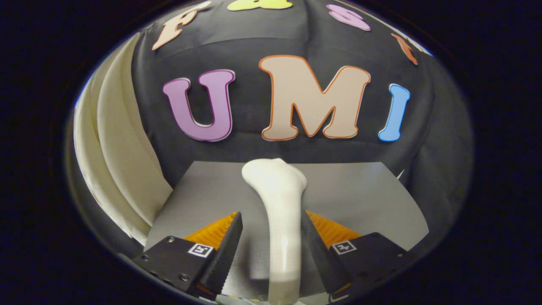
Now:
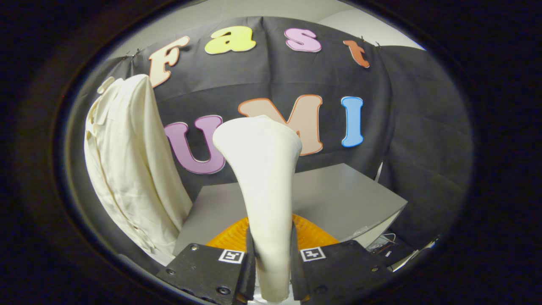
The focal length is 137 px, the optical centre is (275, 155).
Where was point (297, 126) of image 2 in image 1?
[335, 100]
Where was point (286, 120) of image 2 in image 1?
[323, 89]
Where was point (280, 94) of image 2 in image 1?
[319, 57]
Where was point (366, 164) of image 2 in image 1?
[394, 166]
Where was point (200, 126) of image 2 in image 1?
[205, 82]
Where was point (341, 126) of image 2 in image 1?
[382, 115]
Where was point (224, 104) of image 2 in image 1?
[241, 58]
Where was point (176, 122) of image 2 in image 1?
[178, 78]
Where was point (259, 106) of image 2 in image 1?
[288, 64]
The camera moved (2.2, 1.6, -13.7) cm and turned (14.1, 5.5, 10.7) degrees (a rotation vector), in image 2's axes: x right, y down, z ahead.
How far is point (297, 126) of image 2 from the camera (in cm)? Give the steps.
In image 1: (335, 100)
Lens distortion: too large to triangulate
Estimated depth ≈ 54.0 cm
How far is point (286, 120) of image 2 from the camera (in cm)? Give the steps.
In image 1: (323, 89)
Lens distortion: too large to triangulate
Estimated depth ≈ 52.4 cm
